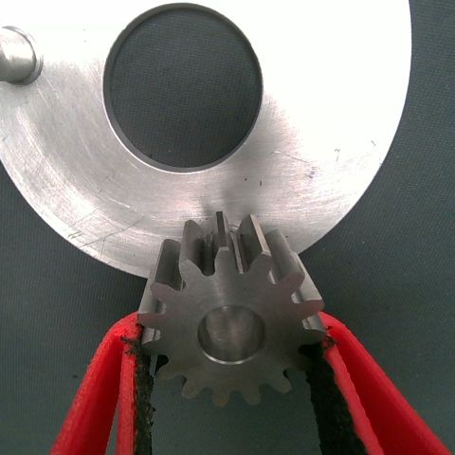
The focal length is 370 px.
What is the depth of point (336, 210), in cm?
12.9
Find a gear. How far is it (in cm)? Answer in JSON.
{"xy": [203, 326], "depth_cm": 8.5}
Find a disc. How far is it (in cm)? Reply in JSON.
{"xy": [334, 59], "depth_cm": 11.0}
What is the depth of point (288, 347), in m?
0.080
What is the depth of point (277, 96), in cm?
11.5
